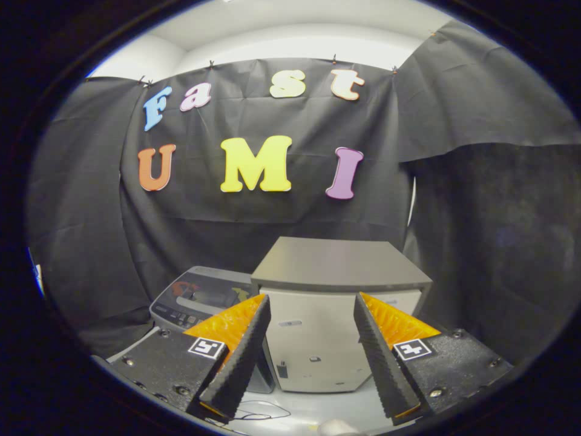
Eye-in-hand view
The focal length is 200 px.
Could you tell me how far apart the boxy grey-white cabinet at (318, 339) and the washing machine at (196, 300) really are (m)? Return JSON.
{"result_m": 0.462}

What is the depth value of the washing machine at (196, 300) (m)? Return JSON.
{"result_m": 0.594}

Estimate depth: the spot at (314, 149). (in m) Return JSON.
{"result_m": 0.893}

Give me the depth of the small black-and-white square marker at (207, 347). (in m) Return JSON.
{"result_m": 0.065}

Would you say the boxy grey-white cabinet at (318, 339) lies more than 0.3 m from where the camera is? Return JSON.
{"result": true}

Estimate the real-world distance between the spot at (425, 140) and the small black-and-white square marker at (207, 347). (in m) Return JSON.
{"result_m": 0.894}

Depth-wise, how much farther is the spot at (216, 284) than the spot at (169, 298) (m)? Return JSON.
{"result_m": 0.136}

